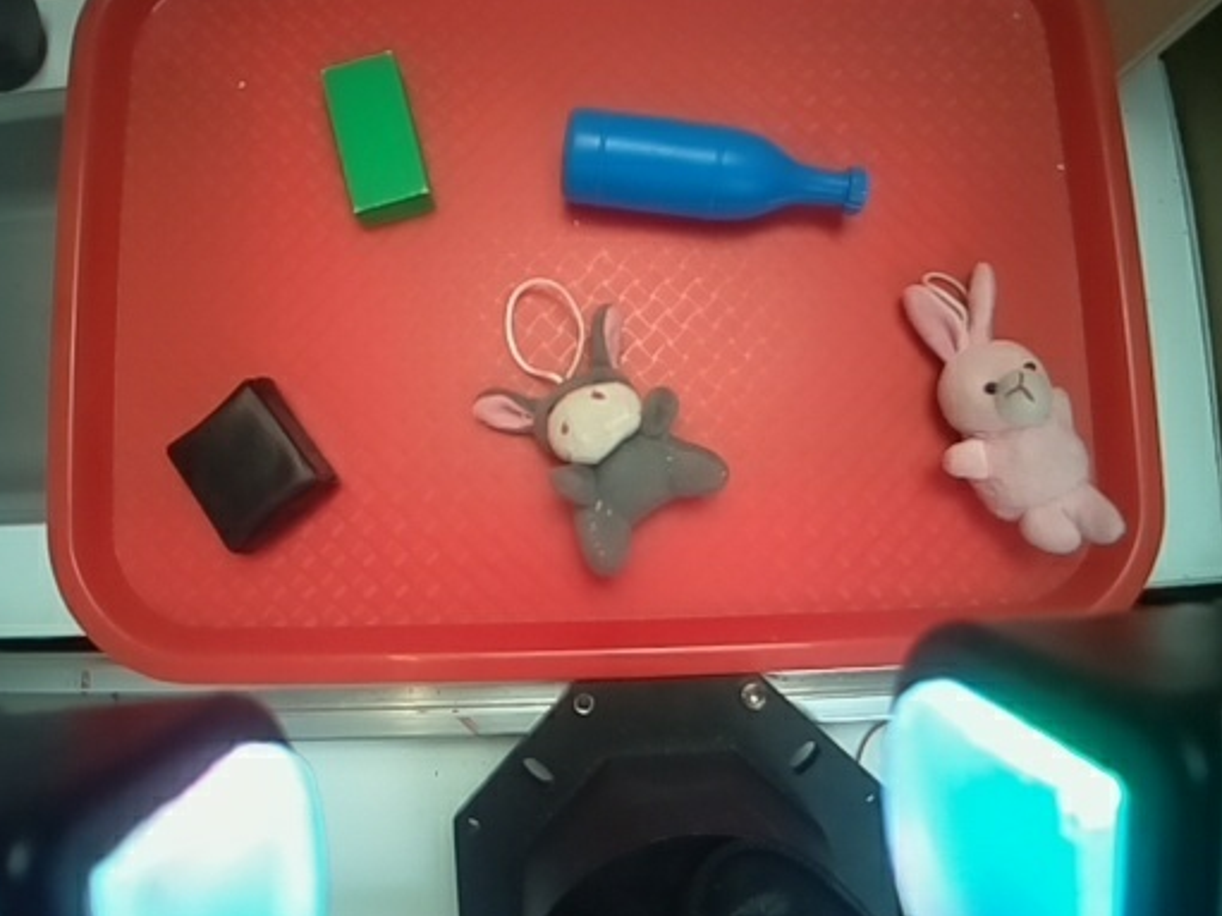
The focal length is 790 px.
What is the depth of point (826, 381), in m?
0.306
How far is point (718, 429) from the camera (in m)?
0.302
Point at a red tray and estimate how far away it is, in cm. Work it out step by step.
Pixel: (603, 623)
Endpoints: (57, 300), (1137, 265)
Apparent size = √((1137 - 57)² + (300 - 265)²) = 1081 px
Real size ≈ 41.9 cm
Distance = focal length · real size / apparent size = 790 · 41.9 / 1081 = 30.6 cm
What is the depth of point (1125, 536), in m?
0.295
